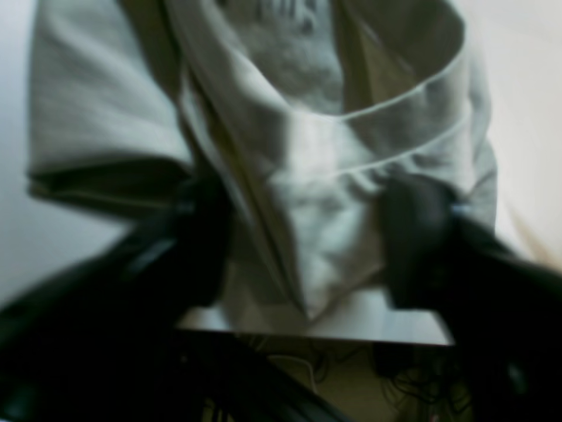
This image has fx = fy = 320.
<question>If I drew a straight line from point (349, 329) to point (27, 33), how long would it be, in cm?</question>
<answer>around 18.9 cm</answer>
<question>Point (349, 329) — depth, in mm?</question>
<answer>around 174 mm</answer>
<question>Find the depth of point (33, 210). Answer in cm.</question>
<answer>around 11.6 cm</answer>
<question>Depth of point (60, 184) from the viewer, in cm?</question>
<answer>around 11.6 cm</answer>
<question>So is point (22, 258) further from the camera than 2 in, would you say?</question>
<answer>yes</answer>
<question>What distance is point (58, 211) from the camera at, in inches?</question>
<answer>around 4.7 in</answer>
